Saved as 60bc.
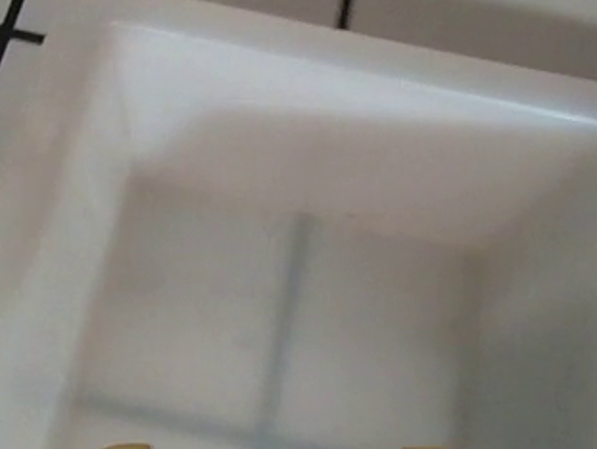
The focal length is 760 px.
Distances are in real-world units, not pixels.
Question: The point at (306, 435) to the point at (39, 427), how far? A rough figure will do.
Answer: About 3 in, straight-line.

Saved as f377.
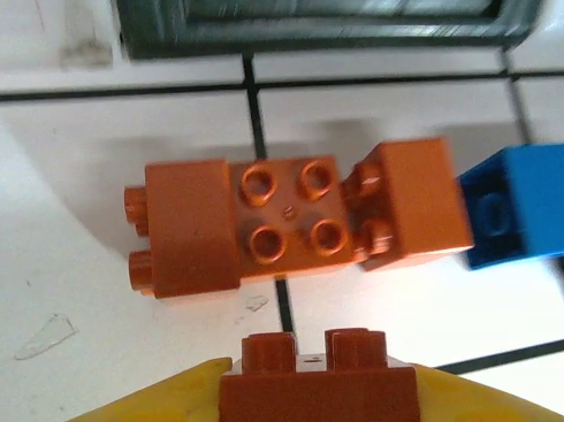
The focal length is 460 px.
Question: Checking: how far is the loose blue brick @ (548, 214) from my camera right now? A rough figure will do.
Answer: The loose blue brick @ (548, 214) sits about 5 in away.

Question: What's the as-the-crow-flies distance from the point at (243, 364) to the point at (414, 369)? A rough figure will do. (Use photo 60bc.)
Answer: They're about 2 in apart.

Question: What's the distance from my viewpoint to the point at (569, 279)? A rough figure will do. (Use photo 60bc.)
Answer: Its depth is about 6 in.

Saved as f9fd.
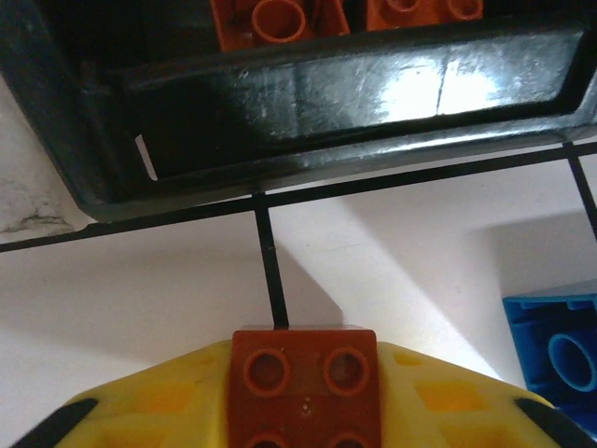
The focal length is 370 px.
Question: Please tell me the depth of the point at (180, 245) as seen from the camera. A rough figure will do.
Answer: Estimated at 4 in.

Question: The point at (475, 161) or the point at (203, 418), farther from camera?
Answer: It's the point at (475, 161).

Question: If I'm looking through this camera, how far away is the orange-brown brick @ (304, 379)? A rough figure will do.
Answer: 3 in.

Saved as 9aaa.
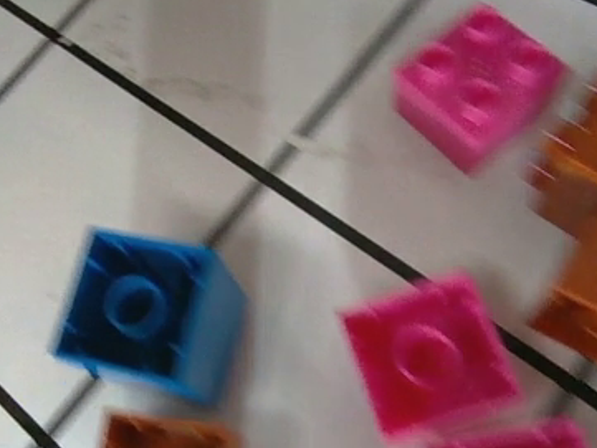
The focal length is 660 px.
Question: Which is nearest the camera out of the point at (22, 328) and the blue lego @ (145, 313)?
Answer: Going with the blue lego @ (145, 313).

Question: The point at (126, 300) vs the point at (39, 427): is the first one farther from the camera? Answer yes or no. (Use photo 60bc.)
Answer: yes

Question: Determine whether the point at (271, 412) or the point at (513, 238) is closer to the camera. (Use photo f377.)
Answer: Should be the point at (271, 412).

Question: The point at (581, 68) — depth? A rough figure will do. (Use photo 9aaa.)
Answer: I'd estimate 8 in.

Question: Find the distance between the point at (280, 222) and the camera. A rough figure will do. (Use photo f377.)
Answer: About 5 in from the camera.

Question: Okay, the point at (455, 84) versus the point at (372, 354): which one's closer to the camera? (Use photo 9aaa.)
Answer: Should be the point at (372, 354).

